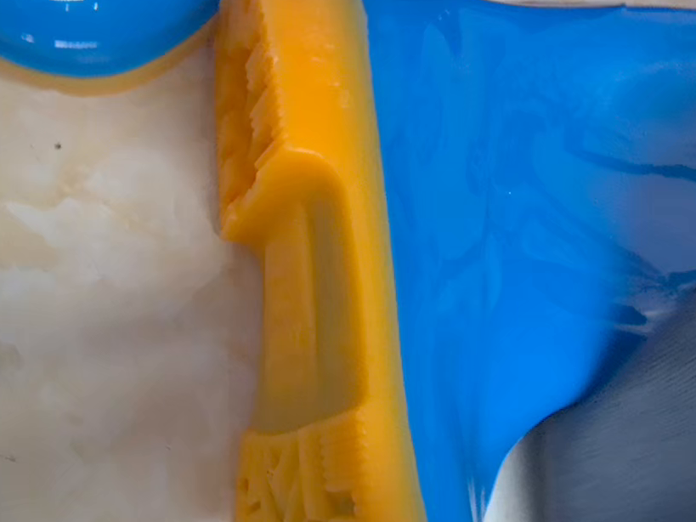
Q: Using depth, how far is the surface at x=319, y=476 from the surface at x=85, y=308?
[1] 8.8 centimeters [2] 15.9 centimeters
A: 1
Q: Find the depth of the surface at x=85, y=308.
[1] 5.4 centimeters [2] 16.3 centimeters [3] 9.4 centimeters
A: 2
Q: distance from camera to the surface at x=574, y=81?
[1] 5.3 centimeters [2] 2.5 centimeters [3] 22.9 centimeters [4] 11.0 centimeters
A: 3
